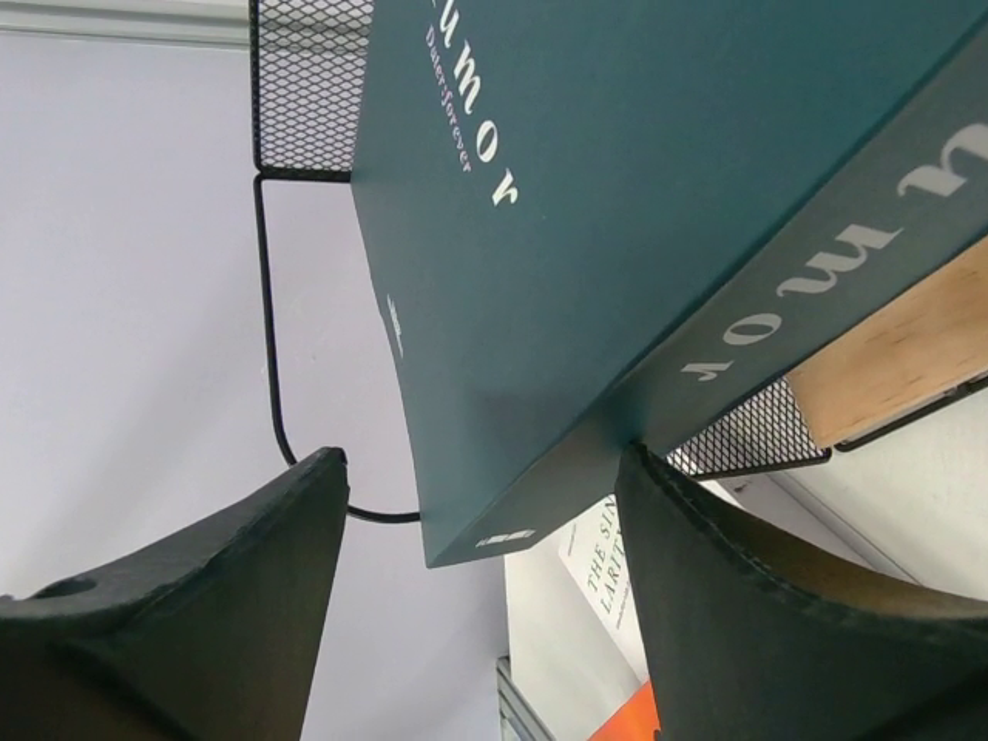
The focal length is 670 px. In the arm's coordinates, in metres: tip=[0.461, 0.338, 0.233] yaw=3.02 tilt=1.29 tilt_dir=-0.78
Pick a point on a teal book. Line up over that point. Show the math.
Teal book: at (667, 178)
Where the gripper would land: (523, 450)
Offset right in the image ≈ 0.045 m
Offset up in the image ≈ 0.058 m
Image right, in the arm's axes = (cos(yaw), sin(yaw)) = (cos(3.02), sin(3.02)) = (-0.993, 0.121)
Image up, in the arm's axes = (-sin(yaw), cos(yaw)) = (-0.121, -0.993)
Move = offset right * image right + offset up * image up = 0.045 * (-0.993, 0.121) + 0.058 * (-0.121, -0.993) = (-0.052, -0.052) m
New position = tip + move = (0.461, 0.338) + (-0.052, -0.052) = (0.409, 0.286) m
Length of the move = sqrt((-0.052)^2 + (-0.052)^2) = 0.074 m
Already lined up (within 0.02 m)? 0.074 >= 0.02, so no
